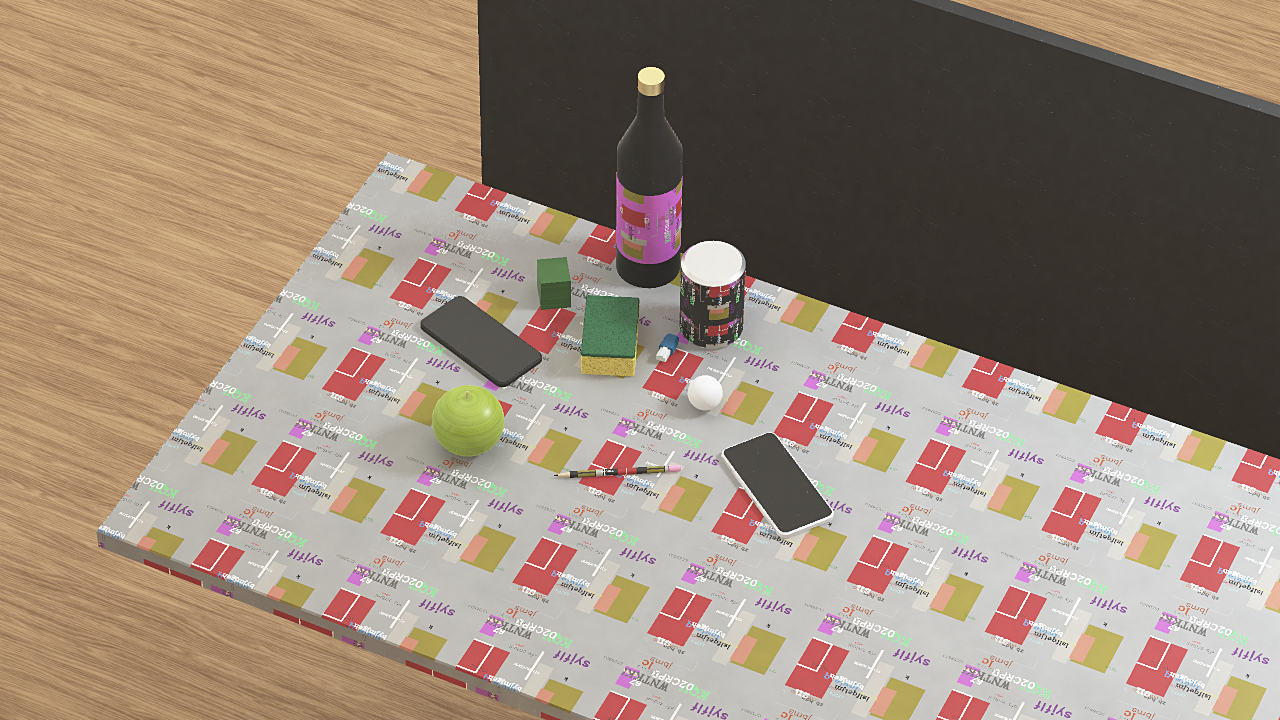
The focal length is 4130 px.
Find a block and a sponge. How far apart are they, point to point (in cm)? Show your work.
Block: pixel (553, 283), depth ≈ 479.3 cm
Sponge: pixel (610, 335), depth ≈ 474.4 cm
Difference in the image plane ≈ 9.0 cm
Depth difference = 479.3 - 474.4 = 4.9 cm
Total distance = sqrt(difference in the image plane^2 + depth difference^2) = sqrt(9.0^2 + 4.9^2) = 10.2 cm
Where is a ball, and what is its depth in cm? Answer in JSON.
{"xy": [705, 392], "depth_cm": 468.5}
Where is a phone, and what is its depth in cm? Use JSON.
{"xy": [777, 485], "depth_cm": 462.3}
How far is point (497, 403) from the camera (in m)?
4.636
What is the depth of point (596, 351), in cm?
472.6
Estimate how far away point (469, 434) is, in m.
4.610
